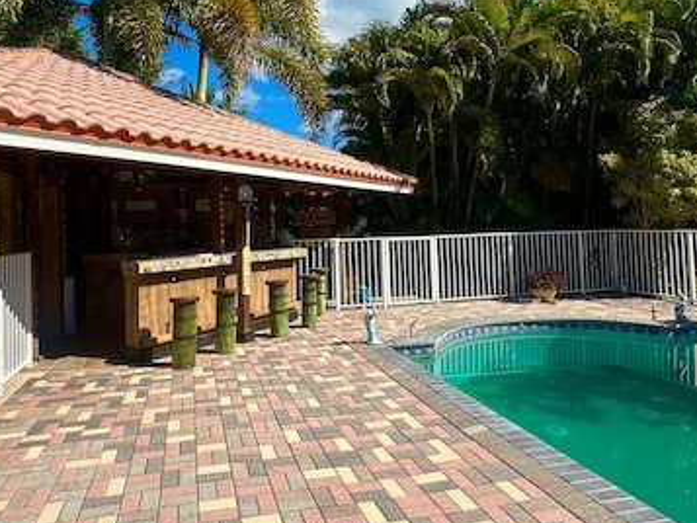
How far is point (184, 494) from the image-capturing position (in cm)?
369

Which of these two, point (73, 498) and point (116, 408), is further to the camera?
point (116, 408)

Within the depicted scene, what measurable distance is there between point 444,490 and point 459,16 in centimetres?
1115

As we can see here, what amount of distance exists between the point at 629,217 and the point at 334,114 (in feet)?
24.4

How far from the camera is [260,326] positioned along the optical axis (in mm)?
9107

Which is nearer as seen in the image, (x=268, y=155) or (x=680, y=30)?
(x=268, y=155)

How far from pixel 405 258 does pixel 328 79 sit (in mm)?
5394

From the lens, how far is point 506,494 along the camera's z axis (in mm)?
3813

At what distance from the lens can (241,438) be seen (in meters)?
4.64

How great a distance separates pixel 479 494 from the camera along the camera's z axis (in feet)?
12.5

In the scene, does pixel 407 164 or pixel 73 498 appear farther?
pixel 407 164

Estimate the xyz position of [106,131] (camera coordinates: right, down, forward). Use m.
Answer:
(-2.04, -1.09, 4.42)

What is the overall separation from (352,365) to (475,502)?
3337 mm

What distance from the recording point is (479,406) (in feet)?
17.9

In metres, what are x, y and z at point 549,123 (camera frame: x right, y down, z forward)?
(4.87, -3.46, 14.15)

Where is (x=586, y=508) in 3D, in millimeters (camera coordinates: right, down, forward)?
(1382, 1440, 3660)

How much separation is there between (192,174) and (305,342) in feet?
11.1

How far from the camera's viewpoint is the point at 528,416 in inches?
271

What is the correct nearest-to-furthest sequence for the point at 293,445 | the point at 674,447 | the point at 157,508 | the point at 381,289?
the point at 157,508 → the point at 293,445 → the point at 674,447 → the point at 381,289

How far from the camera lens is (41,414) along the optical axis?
501 centimetres

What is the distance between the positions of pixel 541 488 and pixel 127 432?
3182 millimetres

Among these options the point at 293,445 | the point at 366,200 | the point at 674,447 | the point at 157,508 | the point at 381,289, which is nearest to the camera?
the point at 157,508

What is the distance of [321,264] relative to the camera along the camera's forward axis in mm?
11551
